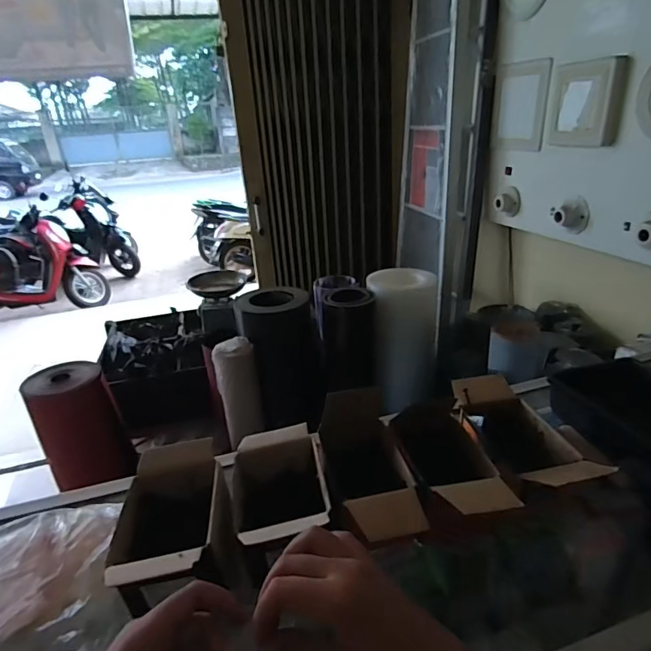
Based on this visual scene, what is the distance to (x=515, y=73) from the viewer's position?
1.562 m

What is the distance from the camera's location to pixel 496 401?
0.600 m

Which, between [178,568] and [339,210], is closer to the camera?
[178,568]

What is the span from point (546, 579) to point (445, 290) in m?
1.525

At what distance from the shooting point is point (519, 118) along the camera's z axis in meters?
1.572

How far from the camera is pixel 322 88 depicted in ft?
7.935

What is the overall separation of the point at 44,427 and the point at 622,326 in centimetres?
189.2

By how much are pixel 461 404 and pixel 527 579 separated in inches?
8.41

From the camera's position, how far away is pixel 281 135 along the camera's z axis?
2.387 meters

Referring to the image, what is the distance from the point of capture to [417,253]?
2.100 m

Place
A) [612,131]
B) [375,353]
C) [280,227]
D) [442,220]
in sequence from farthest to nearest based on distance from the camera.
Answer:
[280,227] > [442,220] > [375,353] > [612,131]

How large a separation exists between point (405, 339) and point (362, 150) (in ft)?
4.677

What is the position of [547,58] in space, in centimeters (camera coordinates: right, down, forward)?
(69.1, -83.1, 143.3)

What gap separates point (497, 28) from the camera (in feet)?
5.440

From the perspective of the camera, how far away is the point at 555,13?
4.540 feet

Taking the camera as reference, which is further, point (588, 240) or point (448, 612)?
point (588, 240)

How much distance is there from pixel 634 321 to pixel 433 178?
92.2 cm

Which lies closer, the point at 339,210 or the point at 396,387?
the point at 396,387

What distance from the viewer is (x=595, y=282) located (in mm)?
1611

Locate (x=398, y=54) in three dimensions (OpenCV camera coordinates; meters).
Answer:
(0.389, -1.441, 2.457)

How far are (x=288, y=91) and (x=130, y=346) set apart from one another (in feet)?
4.916

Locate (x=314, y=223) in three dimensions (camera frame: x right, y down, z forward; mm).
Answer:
(-64, -584, 2637)

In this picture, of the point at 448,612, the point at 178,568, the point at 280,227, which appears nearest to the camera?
the point at 178,568
